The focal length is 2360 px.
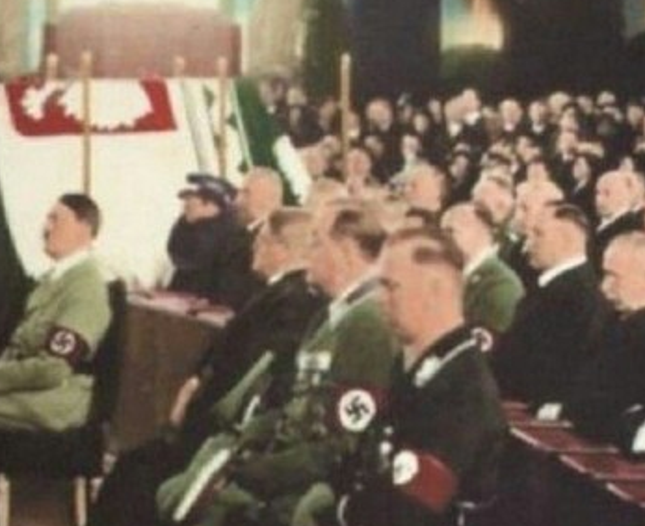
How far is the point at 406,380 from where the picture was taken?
187 inches

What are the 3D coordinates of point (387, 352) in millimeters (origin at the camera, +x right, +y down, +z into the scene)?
(143, 196, 5200)

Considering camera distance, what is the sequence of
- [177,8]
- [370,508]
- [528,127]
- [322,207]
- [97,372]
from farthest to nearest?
[177,8]
[528,127]
[97,372]
[322,207]
[370,508]

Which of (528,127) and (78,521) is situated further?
(528,127)

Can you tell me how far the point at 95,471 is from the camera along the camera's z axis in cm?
759

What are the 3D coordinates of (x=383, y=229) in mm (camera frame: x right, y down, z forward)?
(147, -80, 5670)

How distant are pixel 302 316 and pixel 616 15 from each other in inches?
434

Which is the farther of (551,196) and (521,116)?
(521,116)

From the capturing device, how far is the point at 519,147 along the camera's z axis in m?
12.9

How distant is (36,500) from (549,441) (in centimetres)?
378

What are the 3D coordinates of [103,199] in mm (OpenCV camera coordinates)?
(-916, -264, 9855)

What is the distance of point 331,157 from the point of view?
519 inches

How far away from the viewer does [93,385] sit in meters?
7.46

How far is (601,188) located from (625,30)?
8.47 metres

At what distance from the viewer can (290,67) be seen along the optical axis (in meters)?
17.0

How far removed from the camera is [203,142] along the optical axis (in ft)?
33.0

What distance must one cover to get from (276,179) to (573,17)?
841cm

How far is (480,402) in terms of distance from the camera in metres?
4.70

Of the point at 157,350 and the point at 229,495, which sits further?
the point at 157,350

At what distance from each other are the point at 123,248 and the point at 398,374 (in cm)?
514

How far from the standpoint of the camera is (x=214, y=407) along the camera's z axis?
6.53 metres

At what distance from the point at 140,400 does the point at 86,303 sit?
2.17m

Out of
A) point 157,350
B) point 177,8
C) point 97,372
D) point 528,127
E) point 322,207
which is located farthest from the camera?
point 177,8
